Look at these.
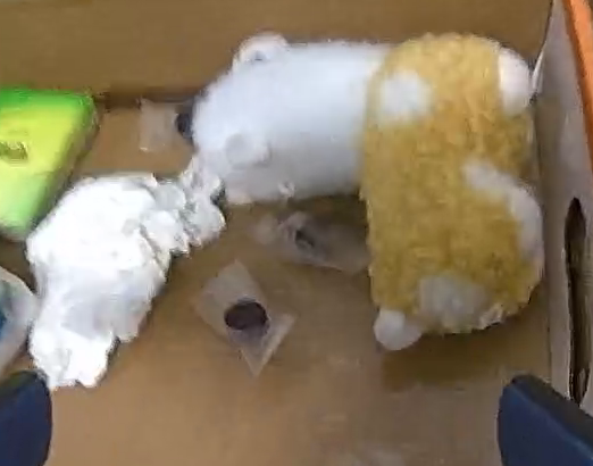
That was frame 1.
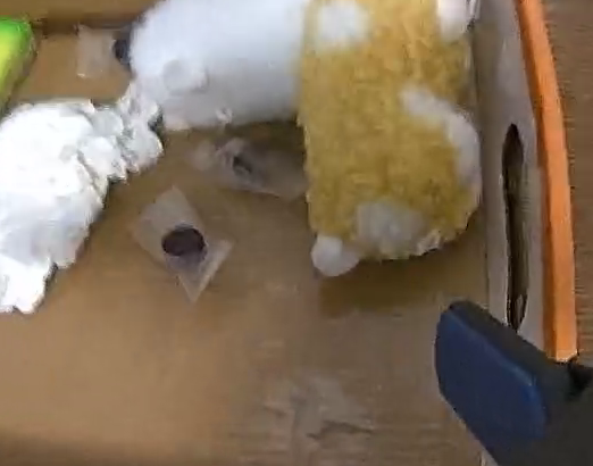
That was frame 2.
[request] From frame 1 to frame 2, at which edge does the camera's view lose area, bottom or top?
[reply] Top.
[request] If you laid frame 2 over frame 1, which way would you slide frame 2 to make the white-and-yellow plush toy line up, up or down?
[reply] Down.
